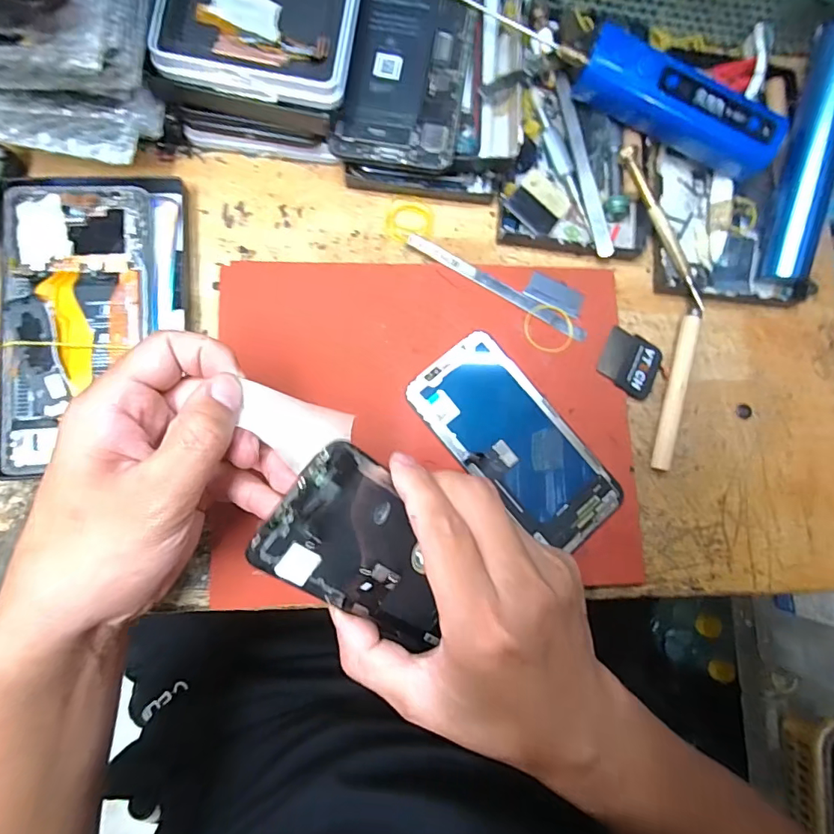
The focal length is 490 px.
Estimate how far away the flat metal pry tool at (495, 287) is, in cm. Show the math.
Edge pixels: (408, 235), (585, 335)
True span across the line of sight ≈ 13.0 cm
Span in the image = sqrt((585 - 408)^2 + (335 - 235)^2) = 203 px
Distance from the camera = focal length * true span / span in the image = 490 * 13.0 / 203 = 31.4 cm
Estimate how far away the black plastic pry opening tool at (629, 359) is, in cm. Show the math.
Edge pixels: (602, 350), (657, 375)
True span across the line of sight ≈ 3.9 cm
Span in the image = sqrt((657 - 602)^2 + (375 - 350)^2) = 60 px
Distance from the camera = focal length * true span / span in the image = 490 * 3.9 / 60 = 31.9 cm
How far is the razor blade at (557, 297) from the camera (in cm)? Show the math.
Edge pixels: (528, 280), (582, 307)
True span across the line of sight ≈ 3.9 cm
Span in the image = sqrt((582 - 528)^2 + (307 - 280)^2) = 60 px
Distance from the camera = focal length * true span / span in the image = 490 * 3.9 / 60 = 31.9 cm
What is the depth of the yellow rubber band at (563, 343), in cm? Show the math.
Edge pixels: (523, 333), (572, 333)
True span across the line of sight ≈ 3.1 cm
Span in the image = 572 - 523 = 49 px
Distance from the camera = focal length * true span / span in the image = 490 * 3.1 / 49 = 31.0 cm
